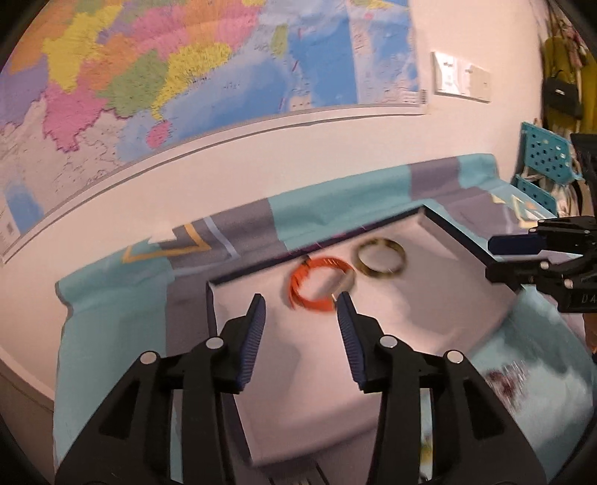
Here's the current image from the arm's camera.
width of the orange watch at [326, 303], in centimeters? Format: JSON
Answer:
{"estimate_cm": 6.3}
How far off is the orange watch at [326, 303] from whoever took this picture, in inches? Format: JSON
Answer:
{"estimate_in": 8.1}
